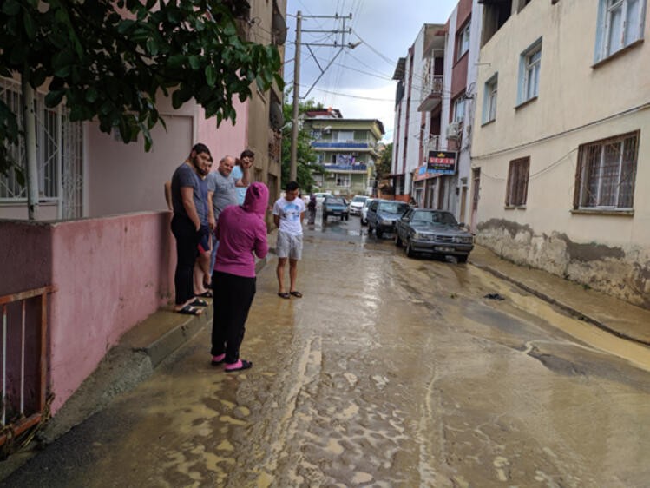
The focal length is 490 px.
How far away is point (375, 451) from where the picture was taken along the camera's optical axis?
316 centimetres

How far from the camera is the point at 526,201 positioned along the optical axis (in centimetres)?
1352

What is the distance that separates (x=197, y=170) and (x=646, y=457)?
4.69 metres

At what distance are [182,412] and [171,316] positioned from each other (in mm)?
1865

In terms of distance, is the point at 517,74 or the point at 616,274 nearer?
the point at 616,274

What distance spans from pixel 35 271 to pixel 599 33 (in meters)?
11.6

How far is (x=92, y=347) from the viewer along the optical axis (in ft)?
12.4

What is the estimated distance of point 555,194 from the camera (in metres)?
11.8

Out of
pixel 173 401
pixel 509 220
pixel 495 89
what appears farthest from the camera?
pixel 495 89

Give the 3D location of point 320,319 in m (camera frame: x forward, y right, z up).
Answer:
(6.46, -0.06, -0.99)

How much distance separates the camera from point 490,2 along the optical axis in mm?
18600

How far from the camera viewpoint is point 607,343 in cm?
646

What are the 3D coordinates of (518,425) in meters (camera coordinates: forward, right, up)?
(3.65, 1.44, -1.36)

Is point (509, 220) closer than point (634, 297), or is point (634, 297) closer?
point (634, 297)

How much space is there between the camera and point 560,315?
26.2ft

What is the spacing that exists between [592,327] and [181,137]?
6850 mm

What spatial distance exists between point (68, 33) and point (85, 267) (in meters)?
1.59

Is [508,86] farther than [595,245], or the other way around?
[508,86]

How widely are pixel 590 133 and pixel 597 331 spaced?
510 centimetres

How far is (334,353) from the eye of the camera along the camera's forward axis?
5.07 meters

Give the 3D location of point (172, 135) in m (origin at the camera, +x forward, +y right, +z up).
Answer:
(7.56, -2.36, 1.68)

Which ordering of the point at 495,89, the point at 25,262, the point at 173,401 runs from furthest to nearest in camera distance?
the point at 495,89 > the point at 173,401 > the point at 25,262

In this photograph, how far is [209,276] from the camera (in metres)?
6.54
